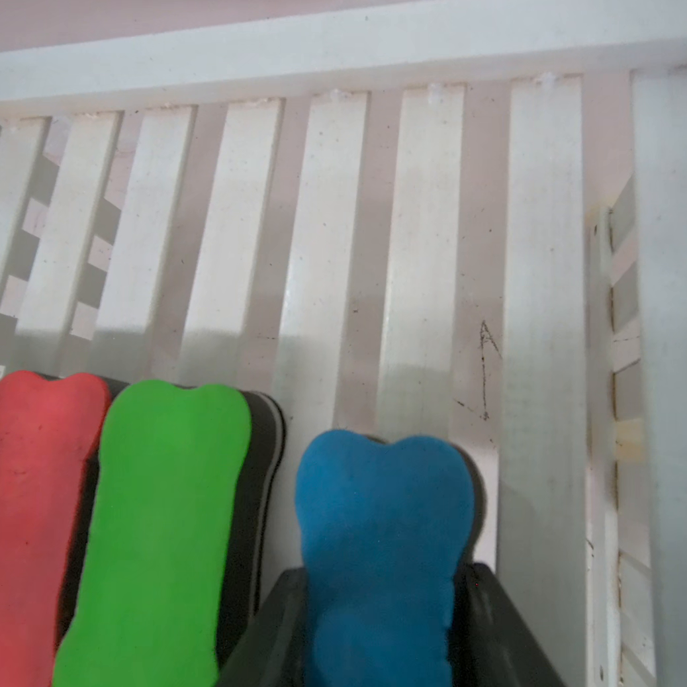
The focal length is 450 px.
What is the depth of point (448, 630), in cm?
8.1
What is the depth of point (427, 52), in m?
0.127
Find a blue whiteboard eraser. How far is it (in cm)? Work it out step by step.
Pixel: (382, 498)
Edge pixels: (306, 585), (455, 585)
Size in the image = 455 − 306 = 149 px
True size ≈ 2.9 cm
Depth = focal length × true size ÷ size in the image = 450 × 2.9 ÷ 149 = 8.8 cm
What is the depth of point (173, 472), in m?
0.101
